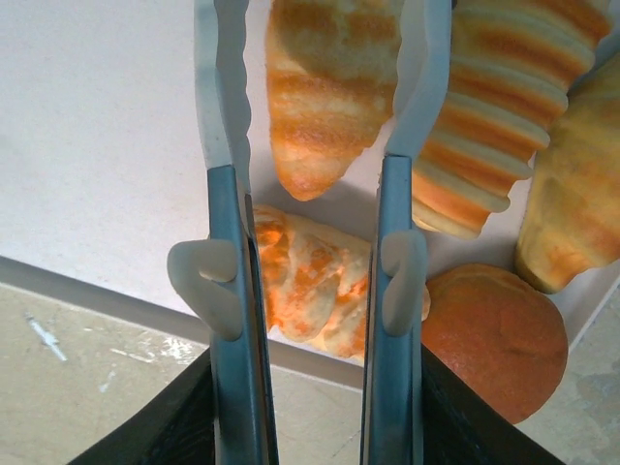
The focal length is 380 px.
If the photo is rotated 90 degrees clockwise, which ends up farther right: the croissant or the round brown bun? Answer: The croissant
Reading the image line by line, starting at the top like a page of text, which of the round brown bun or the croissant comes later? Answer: The round brown bun
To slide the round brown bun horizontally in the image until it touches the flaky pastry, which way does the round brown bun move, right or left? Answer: Left
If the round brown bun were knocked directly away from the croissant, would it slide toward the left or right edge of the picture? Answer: Right
